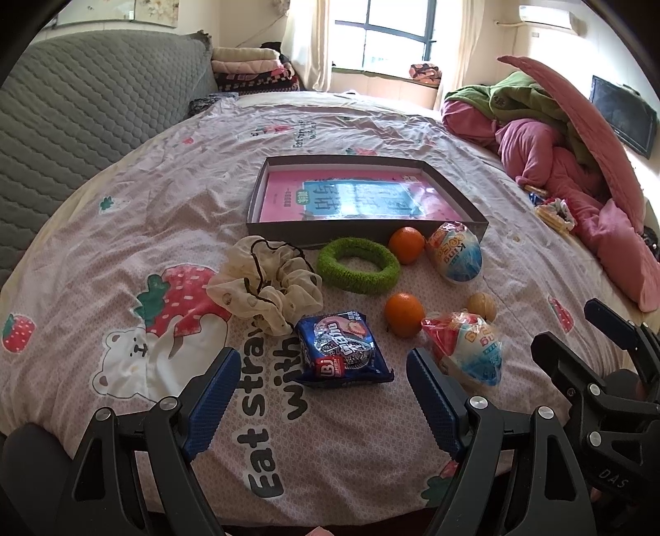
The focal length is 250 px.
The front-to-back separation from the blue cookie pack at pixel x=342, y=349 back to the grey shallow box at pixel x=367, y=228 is 0.096 m.
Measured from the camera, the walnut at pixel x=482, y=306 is 0.205 m away.
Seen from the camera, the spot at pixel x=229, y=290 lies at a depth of 0.158 m.
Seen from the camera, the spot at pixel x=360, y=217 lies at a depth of 0.318 m.
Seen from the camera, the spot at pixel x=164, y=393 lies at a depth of 0.154 m.
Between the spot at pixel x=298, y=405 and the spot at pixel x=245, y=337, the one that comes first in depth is the spot at pixel x=298, y=405.
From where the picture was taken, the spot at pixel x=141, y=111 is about 0.609 m away.
